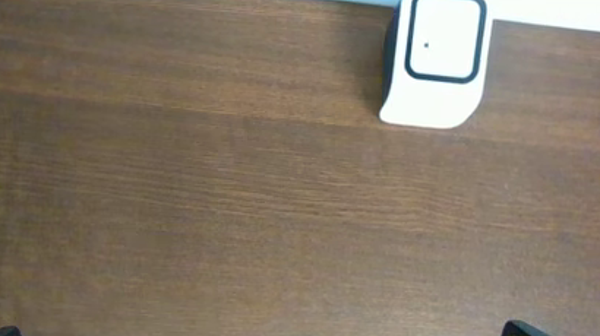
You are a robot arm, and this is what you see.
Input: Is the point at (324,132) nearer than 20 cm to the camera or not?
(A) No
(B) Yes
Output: (A)
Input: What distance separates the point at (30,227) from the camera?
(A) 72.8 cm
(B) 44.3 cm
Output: (B)
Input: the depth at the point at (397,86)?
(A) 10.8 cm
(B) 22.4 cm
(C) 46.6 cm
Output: (C)
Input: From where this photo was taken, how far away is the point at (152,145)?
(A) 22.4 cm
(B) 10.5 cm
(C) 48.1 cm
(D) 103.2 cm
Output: (C)
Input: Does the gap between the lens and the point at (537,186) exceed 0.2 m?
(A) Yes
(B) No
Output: (A)
